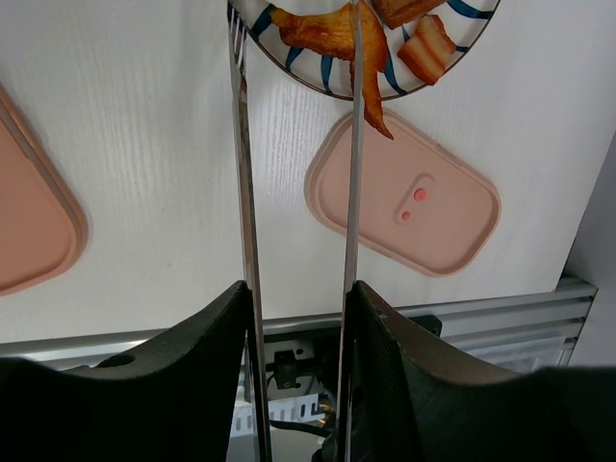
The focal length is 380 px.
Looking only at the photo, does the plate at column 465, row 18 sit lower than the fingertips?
no

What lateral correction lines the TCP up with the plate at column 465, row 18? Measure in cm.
right 11.7 cm

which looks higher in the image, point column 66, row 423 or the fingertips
the fingertips

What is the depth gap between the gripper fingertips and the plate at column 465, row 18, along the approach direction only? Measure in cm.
20.9 cm

